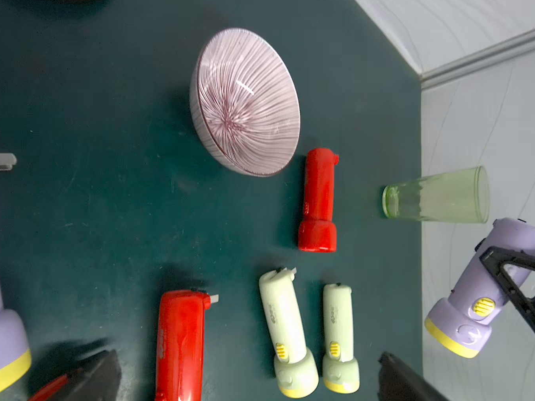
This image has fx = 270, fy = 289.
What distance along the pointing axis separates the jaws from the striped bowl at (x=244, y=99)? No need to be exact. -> Along the tool axis, the striped bowl at (x=244, y=99) sits beyond the tool tip by 22 centimetres.
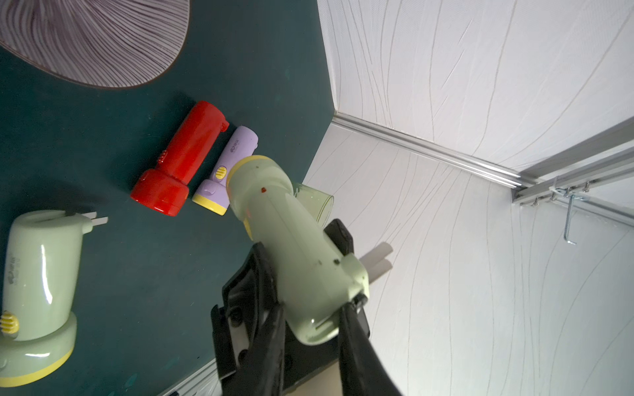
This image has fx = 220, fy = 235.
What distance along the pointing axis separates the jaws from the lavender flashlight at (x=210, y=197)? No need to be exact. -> Along the tool axis, the lavender flashlight at (x=210, y=197) sits beyond the tool tip by 19 centimetres.
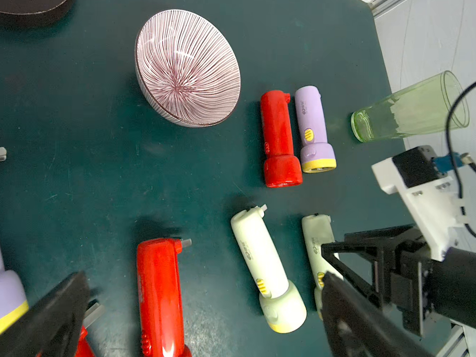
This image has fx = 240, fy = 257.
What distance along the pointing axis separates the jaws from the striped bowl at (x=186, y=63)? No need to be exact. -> Along the tool axis, the striped bowl at (x=186, y=63) sits beyond the tool tip by 22 centimetres.
